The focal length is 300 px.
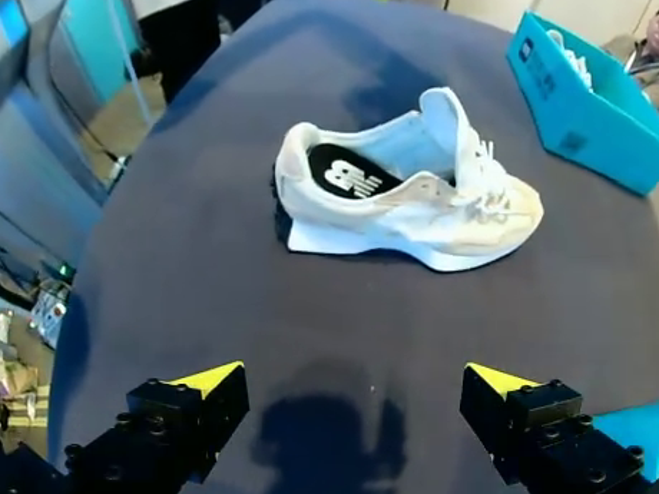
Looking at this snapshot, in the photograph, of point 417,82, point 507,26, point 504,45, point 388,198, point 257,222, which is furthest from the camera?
point 507,26

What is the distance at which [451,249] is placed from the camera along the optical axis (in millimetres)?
274

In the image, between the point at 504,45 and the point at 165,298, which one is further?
the point at 504,45

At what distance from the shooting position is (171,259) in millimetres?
311

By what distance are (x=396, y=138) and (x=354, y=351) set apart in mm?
202

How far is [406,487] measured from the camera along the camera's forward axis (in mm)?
207

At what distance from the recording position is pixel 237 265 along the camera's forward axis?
30.7 centimetres

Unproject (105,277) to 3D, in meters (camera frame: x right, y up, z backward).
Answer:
(-0.284, -0.034, -0.302)

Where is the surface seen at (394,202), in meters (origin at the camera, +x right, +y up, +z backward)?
(0.050, 0.035, -0.230)

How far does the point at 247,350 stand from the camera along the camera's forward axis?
270mm

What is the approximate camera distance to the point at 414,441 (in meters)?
0.23

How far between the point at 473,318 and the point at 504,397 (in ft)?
0.76

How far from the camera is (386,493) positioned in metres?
0.21

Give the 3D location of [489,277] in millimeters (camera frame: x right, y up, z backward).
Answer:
(174, -32, -297)

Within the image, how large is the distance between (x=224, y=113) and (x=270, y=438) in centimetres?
43.4

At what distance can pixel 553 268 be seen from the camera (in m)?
0.30

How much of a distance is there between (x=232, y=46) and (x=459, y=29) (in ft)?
1.84

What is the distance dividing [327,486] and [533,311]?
0.28 metres

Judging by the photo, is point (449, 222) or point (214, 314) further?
point (214, 314)

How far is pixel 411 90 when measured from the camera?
0.43m

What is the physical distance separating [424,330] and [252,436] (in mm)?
195

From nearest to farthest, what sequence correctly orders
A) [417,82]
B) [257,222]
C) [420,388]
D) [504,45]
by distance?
[420,388] < [257,222] < [417,82] < [504,45]

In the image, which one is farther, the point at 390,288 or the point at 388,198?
the point at 390,288
